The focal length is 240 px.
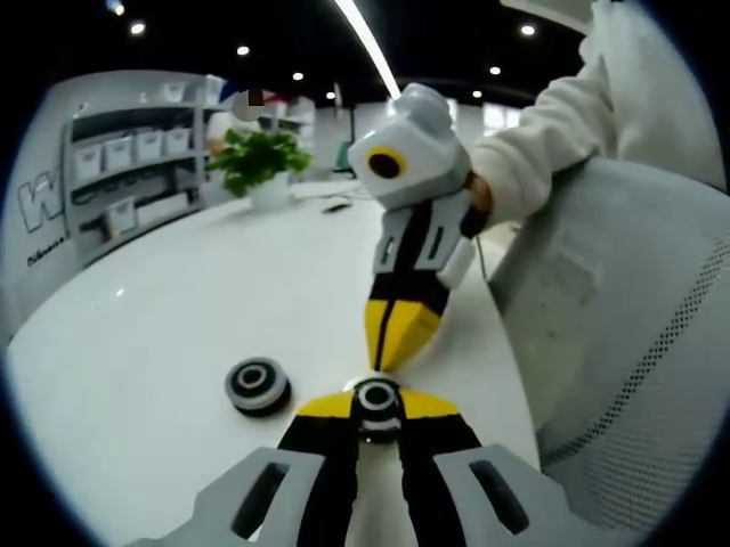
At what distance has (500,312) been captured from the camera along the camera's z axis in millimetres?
260

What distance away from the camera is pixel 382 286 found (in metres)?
0.166

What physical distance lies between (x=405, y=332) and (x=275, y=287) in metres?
0.189

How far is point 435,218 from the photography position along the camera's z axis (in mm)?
157

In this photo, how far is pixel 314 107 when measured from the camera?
13.218 ft

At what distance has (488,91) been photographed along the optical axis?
341.1cm

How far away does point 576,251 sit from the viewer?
0.551 ft

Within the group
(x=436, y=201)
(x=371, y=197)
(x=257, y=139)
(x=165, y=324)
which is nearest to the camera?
(x=436, y=201)

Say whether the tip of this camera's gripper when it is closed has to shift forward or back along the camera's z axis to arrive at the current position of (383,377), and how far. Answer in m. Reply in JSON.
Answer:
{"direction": "forward", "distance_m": 0.021}

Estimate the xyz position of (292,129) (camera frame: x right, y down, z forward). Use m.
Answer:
(-1.362, -2.611, 3.432)

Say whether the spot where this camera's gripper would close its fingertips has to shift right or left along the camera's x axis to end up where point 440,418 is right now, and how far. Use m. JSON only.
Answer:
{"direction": "right", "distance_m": 0.024}

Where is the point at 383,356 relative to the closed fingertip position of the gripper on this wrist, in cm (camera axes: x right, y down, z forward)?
(0.4, -1.2, 2.9)

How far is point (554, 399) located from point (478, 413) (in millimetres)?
75

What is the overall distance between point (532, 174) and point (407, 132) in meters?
0.161

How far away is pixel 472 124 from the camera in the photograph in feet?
13.177

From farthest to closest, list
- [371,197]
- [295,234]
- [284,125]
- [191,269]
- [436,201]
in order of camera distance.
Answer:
[284,125] > [371,197] > [295,234] > [191,269] > [436,201]

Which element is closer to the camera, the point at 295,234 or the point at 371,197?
the point at 295,234

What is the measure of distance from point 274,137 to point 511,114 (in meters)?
5.451

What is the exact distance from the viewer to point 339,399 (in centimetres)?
9.9

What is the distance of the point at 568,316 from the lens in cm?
15.8

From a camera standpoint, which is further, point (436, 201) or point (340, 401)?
point (436, 201)

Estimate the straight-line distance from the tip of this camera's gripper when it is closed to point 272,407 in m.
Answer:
0.065

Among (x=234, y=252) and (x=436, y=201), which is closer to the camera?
(x=436, y=201)

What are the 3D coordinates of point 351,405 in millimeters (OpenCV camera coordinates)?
(-9, 55, 96)

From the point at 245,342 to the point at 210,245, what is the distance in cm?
38.0

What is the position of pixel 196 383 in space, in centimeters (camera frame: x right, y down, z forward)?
(-13.3, 7.9, 13.7)

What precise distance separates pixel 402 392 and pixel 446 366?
2.61 inches
